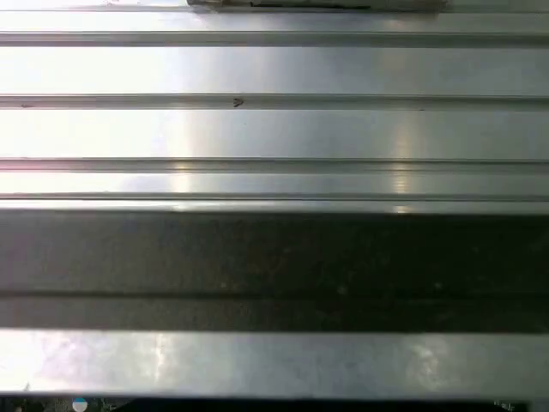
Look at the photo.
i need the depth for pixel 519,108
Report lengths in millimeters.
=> Maybe 212 millimeters.
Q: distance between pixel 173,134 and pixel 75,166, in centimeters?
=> It comes to 6.5 centimeters.
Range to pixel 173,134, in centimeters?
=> That's 21.3 centimeters.
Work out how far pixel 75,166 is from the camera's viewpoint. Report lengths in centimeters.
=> Maybe 21.3 centimeters.
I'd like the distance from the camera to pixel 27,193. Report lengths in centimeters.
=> Around 21.1 centimeters.
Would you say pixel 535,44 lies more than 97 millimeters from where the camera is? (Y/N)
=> Y.
